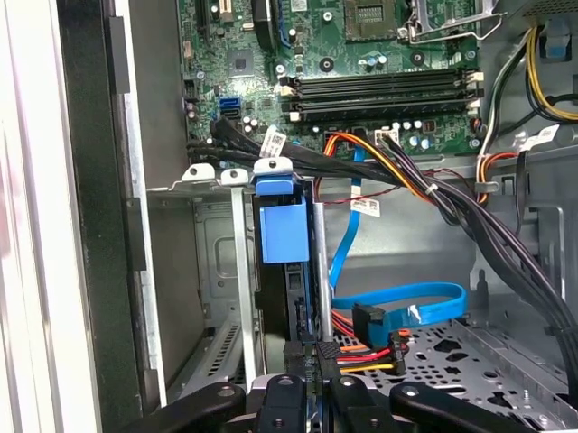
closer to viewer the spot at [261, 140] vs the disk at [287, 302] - The disk at [287, 302]
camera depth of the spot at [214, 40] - 0.30 m
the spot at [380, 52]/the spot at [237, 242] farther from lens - The spot at [380, 52]
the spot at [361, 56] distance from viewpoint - 0.30 m
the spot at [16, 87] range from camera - 0.32 m
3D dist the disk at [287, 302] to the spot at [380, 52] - 0.23 m
